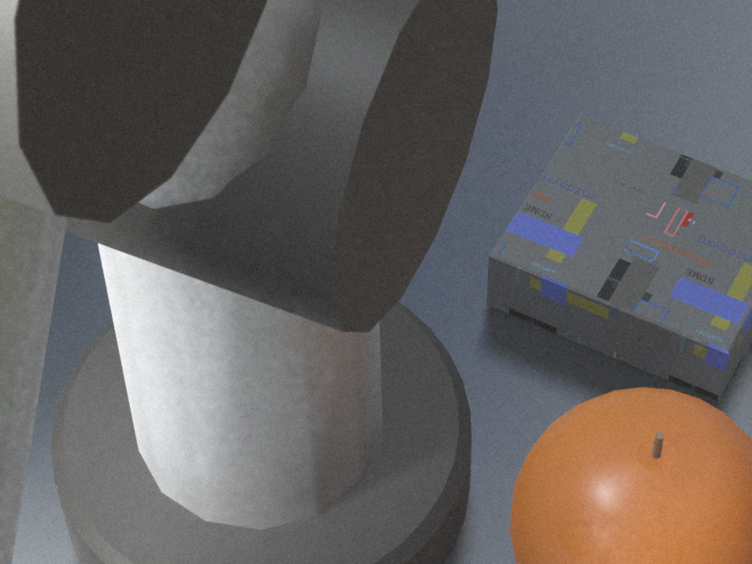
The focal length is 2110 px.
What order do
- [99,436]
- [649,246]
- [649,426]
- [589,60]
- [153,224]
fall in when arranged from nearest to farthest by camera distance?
1. [153,224]
2. [649,426]
3. [99,436]
4. [649,246]
5. [589,60]

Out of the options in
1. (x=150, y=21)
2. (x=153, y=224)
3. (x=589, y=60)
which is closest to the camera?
(x=150, y=21)

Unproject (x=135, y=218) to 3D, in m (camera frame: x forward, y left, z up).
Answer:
(0.496, 0.056, 0.015)

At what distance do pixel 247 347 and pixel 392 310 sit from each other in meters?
0.127

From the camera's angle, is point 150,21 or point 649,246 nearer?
point 150,21

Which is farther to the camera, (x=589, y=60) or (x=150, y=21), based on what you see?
(x=589, y=60)

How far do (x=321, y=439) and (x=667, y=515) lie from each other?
9.9 centimetres

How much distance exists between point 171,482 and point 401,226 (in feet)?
0.468

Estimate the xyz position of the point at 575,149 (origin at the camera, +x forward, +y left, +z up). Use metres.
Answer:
(0.721, -0.068, 0.045)

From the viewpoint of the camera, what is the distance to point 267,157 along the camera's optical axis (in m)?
0.472

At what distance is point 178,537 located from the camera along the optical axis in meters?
0.623

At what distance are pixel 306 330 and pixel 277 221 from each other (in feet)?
0.266

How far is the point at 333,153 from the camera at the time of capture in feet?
1.531

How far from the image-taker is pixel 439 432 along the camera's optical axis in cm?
64.4

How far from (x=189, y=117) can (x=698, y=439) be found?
27.0 cm

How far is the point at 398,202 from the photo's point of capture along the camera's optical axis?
1.675 feet

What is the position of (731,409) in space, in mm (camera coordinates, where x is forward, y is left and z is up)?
(689, -116, -42)

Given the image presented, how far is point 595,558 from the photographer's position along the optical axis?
1.926 ft

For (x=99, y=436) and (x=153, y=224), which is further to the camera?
(x=99, y=436)

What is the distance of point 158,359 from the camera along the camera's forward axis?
569 millimetres

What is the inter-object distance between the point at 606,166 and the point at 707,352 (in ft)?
0.262

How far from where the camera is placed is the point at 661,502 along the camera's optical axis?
58.5cm

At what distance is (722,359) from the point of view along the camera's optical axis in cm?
67.2
